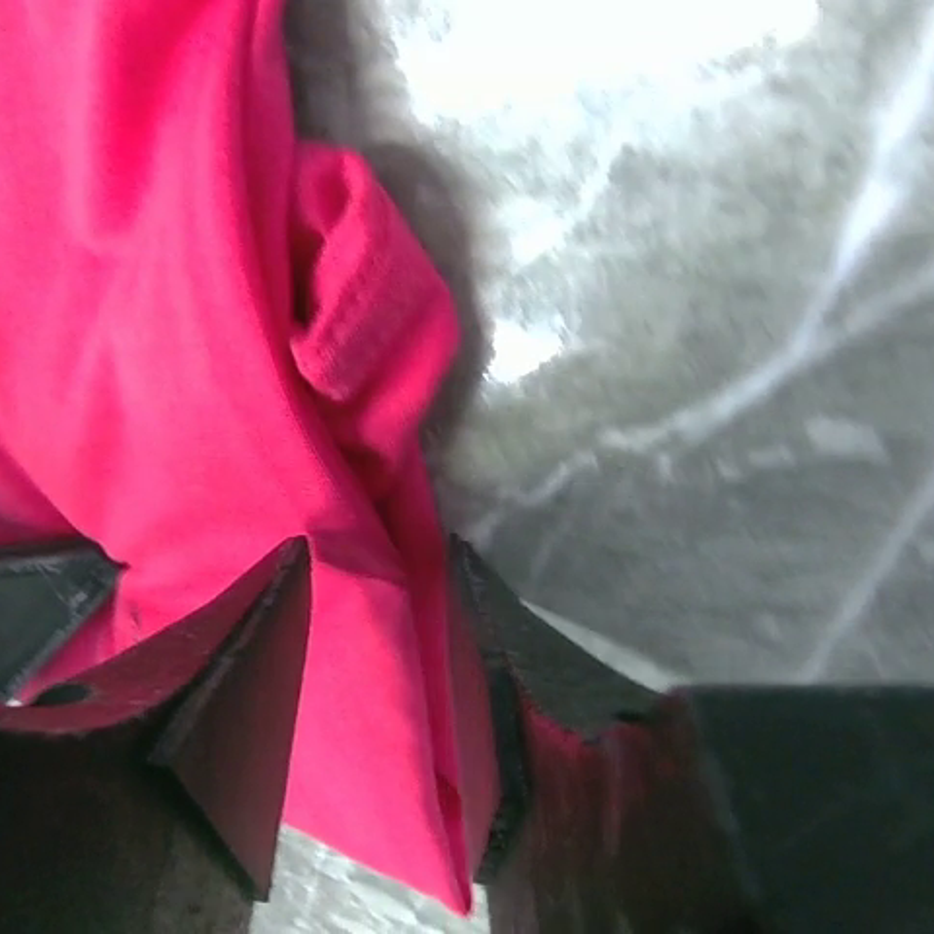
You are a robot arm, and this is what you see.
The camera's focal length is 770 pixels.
quick check: the cloth at column 117, row 312 left or right of the tool tip -> Left
How far forward is the cloth at column 117, row 312, measured from the fingertips along where the gripper points? -> 41 mm
